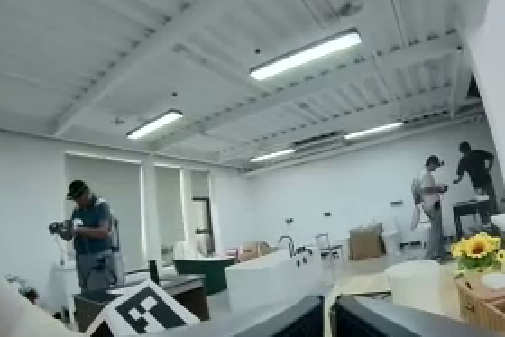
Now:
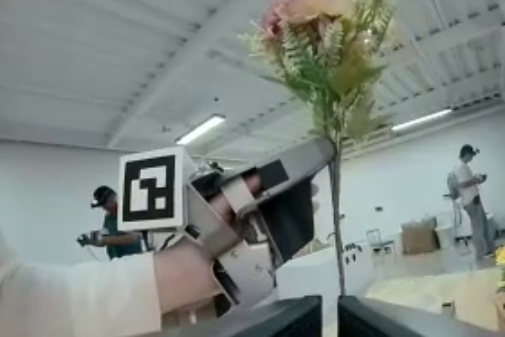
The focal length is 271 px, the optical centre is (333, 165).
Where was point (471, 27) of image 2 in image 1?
[429, 48]
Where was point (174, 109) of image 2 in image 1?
[130, 101]
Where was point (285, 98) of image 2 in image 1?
[244, 99]
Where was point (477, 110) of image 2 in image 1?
[425, 125]
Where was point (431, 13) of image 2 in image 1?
[395, 32]
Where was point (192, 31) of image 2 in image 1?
[161, 23]
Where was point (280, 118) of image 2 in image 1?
[236, 118]
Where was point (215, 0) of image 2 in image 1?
out of view
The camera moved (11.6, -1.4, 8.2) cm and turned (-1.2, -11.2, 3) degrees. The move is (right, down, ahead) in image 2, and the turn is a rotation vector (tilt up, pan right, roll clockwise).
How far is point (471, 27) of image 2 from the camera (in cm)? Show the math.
In image 1: (429, 48)
Lens distortion: too large to triangulate
Depth ≈ 270.4 cm
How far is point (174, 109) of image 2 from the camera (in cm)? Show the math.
In image 1: (130, 101)
Lens distortion: too large to triangulate
Depth ≈ 352.4 cm
